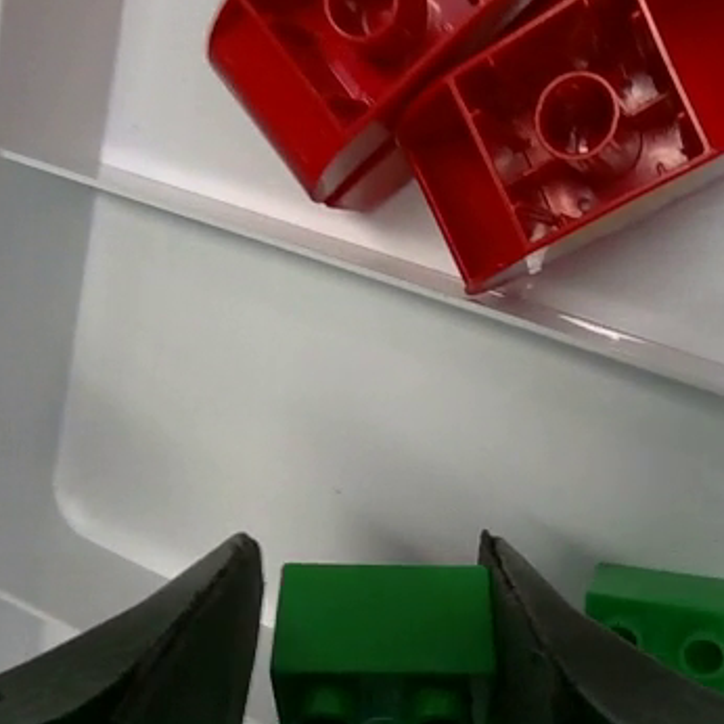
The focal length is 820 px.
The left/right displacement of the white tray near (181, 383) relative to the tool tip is 2 inches to the left.
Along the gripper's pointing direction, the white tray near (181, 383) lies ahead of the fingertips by 3 inches.
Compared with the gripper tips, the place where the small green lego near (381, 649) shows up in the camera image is lower.
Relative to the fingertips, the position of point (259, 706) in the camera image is lower.
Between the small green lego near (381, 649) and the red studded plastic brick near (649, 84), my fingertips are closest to the small green lego.
